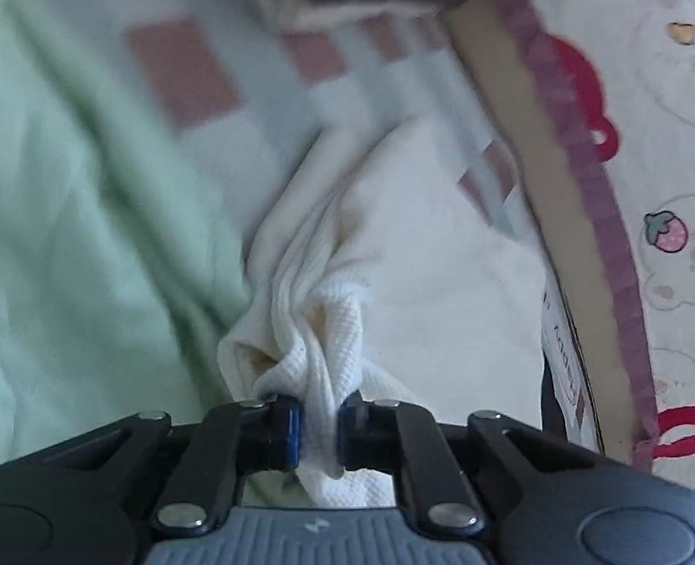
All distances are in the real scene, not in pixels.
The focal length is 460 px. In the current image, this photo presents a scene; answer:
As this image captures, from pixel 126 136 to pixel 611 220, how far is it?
0.650 metres

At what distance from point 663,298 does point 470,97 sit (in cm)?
43.8

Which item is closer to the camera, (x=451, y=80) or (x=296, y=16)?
(x=296, y=16)

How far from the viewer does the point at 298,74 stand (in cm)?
29.3

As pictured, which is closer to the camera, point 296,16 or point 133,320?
point 133,320

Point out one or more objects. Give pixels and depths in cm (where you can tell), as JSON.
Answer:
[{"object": "white garment", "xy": [406, 276]}, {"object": "blanket", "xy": [179, 72], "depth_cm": 21.6}]

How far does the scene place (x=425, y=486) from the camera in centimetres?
7.2

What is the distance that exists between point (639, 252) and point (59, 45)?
2.375 ft

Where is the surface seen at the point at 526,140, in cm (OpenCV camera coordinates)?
(25.9, -20.1, 60.3)

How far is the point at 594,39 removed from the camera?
48.0 centimetres

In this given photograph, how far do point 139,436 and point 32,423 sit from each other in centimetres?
9.0

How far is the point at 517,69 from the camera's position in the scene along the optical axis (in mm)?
556

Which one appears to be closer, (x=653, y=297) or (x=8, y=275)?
(x=8, y=275)

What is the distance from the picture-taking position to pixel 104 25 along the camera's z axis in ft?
0.597

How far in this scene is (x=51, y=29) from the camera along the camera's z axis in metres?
0.137

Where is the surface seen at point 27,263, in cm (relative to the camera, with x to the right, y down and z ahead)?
(-11.2, -0.6, 13.4)

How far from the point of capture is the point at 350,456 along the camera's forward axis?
107mm

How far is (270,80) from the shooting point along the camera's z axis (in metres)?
0.270
